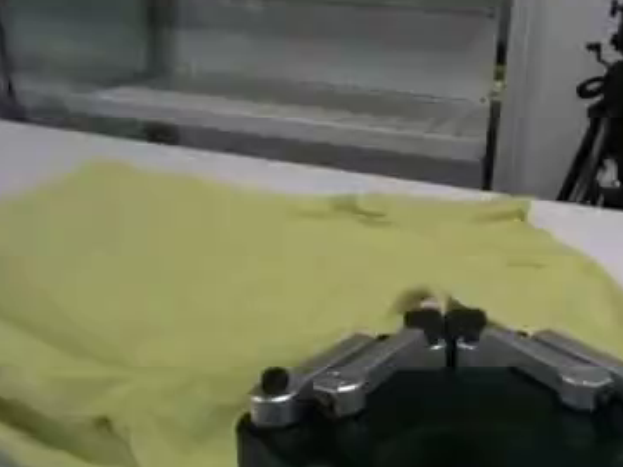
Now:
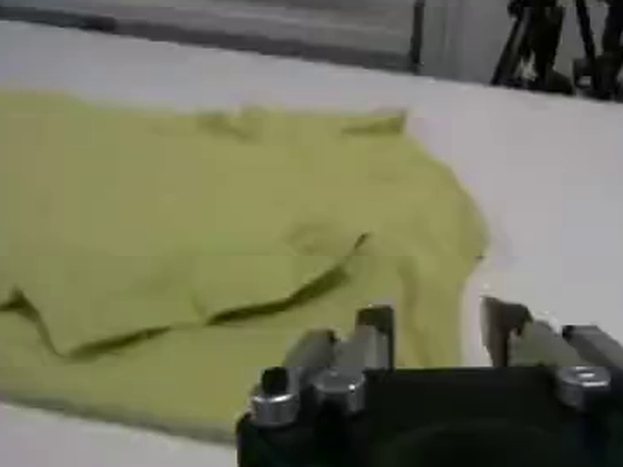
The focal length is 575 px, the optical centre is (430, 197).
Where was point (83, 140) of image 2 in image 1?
[117, 277]
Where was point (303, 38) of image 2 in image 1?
[367, 145]
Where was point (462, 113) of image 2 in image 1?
[571, 239]
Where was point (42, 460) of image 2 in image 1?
out of view
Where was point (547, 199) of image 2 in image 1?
out of view
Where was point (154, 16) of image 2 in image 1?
[216, 122]
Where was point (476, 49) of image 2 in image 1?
[544, 154]
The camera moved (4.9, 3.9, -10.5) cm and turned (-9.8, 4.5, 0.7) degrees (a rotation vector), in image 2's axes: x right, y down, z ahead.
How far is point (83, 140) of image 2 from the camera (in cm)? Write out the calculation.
In image 1: (117, 277)
Lens distortion: small
Corrected for the turn = (117, 277) rotated by (9.8, -4.5, -0.7) degrees = (60, 184)
Parallax in y = 184 - 140 = 44 px
Pixels from centre = 184 - 197 = -13 px
Depth = (focal length · move down - pixels from centre · move ahead) / parallax = (575 · 3.9 - (-13) · (-10.5)) / 44 = (2242.5 - 136.5) / 44 = 2106 / 44 = 47.9 cm
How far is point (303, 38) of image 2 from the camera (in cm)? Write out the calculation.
In image 1: (367, 145)
Lens distortion: small
Corrected for the turn = (367, 145) rotated by (9.8, -4.5, -0.7) degrees = (317, 43)
Parallax in x = 317 - 303 = 14 px
Pixels from centre = 317 - 430 = -113 px
Depth = (focal length · move right - pixels from centre · move ahead) / parallax = (575 · 4.9 - (-113) · (-10.5)) / 14 = (2817.5 - 1186.5) / 14 = 1631 / 14 = 116.5 cm
